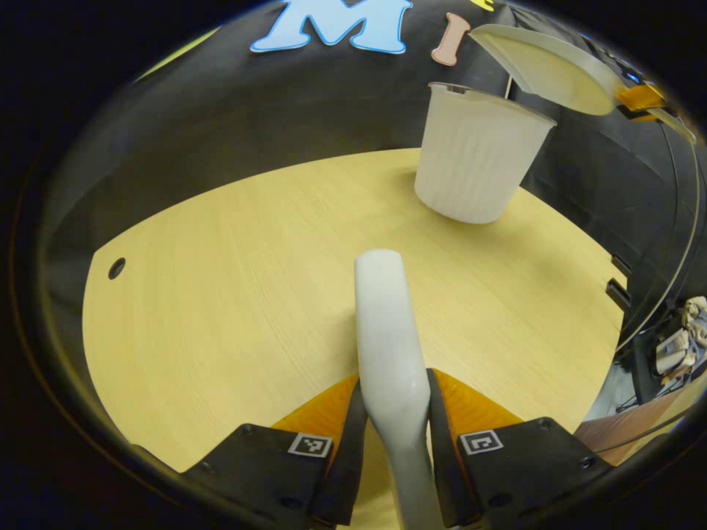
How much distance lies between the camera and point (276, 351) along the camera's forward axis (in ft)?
0.73

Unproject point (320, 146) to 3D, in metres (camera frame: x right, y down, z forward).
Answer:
(-0.091, -0.324, 0.502)

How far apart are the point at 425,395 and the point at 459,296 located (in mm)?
195

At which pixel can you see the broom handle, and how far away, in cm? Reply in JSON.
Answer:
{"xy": [386, 331], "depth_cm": 13.0}

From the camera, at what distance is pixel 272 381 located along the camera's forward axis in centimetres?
19.9

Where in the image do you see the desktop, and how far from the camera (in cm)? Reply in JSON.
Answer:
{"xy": [232, 294], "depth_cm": 26.7}

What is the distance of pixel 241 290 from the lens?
0.894ft

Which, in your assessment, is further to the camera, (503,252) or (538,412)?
(503,252)

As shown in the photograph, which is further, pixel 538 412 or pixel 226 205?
pixel 226 205

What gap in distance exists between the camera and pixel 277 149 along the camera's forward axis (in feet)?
1.50

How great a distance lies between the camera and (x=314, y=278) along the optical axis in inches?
11.37

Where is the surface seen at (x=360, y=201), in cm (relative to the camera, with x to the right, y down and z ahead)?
(1.0, -12.9, 40.7)

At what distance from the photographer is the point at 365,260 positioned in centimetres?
16.8

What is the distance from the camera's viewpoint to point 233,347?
0.727 ft

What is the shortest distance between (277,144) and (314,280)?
1.264 feet

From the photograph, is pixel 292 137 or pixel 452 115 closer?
pixel 452 115

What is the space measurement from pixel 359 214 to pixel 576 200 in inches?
36.54

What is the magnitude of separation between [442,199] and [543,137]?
0.701 feet

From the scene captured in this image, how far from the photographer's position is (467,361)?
0.21 m
